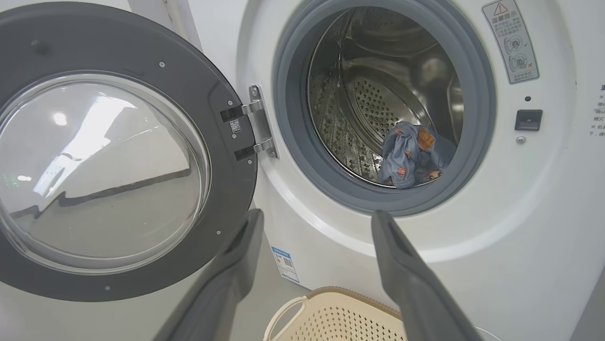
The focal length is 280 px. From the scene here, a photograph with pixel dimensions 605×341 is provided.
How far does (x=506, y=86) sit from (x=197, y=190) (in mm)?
438

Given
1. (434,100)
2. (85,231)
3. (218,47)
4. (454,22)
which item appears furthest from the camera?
(434,100)

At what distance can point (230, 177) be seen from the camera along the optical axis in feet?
1.58

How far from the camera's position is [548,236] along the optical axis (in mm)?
281

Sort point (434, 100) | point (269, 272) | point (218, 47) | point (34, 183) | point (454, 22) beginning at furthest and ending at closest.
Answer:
point (269, 272)
point (434, 100)
point (218, 47)
point (34, 183)
point (454, 22)

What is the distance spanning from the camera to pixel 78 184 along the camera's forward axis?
35.5 centimetres

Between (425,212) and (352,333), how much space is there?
298 millimetres

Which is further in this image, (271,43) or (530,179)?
(271,43)

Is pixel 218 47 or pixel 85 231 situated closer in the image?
pixel 85 231

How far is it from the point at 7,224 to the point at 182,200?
0.21 meters

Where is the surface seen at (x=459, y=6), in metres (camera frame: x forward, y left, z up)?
(0.255, -0.151, 0.158)

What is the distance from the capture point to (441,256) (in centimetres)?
38.7

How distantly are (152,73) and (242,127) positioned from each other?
152 mm

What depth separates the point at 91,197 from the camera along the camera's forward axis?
0.37 m

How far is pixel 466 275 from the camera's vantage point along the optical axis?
0.37m

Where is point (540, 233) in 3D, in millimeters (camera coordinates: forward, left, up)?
(285, -260, -68)

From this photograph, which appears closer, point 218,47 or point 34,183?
point 34,183

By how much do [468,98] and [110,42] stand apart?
43.9cm

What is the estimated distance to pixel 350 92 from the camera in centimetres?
67.5

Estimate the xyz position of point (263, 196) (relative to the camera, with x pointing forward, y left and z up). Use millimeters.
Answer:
(589, 85, -57)

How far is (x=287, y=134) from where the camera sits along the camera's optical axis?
0.48 metres

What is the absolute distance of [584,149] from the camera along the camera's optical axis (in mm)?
231

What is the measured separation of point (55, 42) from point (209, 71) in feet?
0.60
